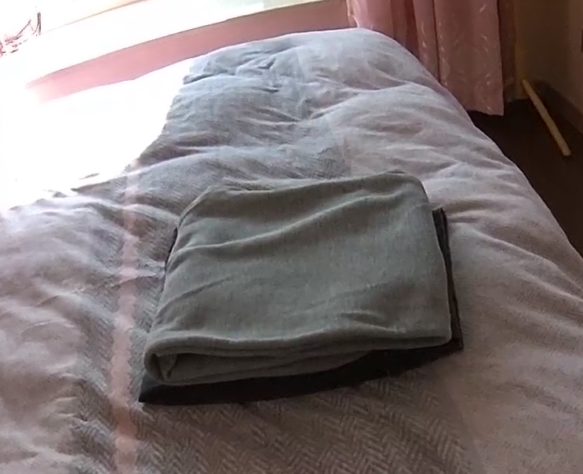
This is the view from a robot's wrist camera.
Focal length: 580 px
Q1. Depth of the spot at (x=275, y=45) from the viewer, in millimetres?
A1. Roughly 1263 millimetres.

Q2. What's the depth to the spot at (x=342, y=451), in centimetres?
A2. Roughly 48 centimetres.

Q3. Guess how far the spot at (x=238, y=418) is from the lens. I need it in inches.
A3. Roughly 21 inches.

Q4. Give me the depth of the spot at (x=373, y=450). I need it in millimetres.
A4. Roughly 478 millimetres.

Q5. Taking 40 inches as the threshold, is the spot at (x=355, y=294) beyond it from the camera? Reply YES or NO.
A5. NO.

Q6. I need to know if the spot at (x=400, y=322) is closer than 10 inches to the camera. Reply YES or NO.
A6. NO.

